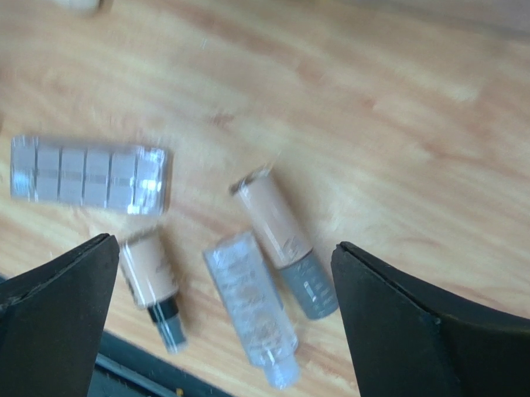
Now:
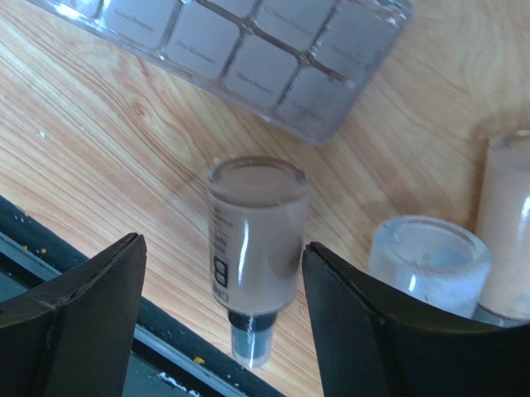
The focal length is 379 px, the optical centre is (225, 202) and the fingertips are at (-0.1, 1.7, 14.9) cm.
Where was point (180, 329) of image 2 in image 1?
[157, 365]
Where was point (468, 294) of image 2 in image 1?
[240, 255]
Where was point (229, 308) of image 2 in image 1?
[143, 305]
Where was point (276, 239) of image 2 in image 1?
[147, 258]
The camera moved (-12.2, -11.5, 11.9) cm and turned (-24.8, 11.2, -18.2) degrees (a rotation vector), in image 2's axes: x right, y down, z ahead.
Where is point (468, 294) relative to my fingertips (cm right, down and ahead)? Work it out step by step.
In image 1: (240, 255)
Lens distortion: small
Without the rotation = (240, 255) rotated by (24.8, -11.2, 18.2) degrees = (174, 79)
Disparity in x = 174 - 468 = -294 px
Pixels from centre = 174 - 225 = -51 px
Depth = (focal length * move right - pixels from centre * move ahead) / disparity = (379 * (-12.2) - (-51) * 11.9) / (-294) = (-4623.8 - (-606.9)) / (-294) = -4016.9 / (-294) = 13.7 cm
Right of the camera ~ 9.0 cm
Down from the camera ~ 3.4 cm
From the fingertips = (right, down, depth) - fingertips = (9.0, 3.4, 13.7) - (-0.1, 1.7, 14.9) = (9.1, 1.7, -1.2) cm
Is that point where the fingertips would close? no
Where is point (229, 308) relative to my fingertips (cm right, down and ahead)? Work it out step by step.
In image 1: (143, 305)
Lens distortion: small
Without the rotation = (143, 305) rotated by (24.8, -11.2, 18.2) degrees = (58, 96)
Disparity in y = 96 - 308 = -212 px
Pixels from centre = 96 - 202 = -106 px
Depth = (focal length * move down - pixels from centre * move ahead) / disparity = (379 * (-11.5) - (-106) * 11.9) / (-212) = (-4358.5 - (-1261.4)) / (-212) = -3097.1 / (-212) = 14.6 cm
Right of the camera = (x - centre x) * depth / focal length = (229 - 225) * 14.6 / 379 = 0.2 cm
Down from the camera = (y - centre y) * depth / focal length = (308 - 202) * 14.6 / 379 = 4.1 cm
From the fingertips = (right, down, depth) - fingertips = (0.2, 4.1, 14.6) - (-0.1, 1.7, 14.9) = (0.3, 2.4, -0.3) cm
Is that point where the fingertips would close? maybe
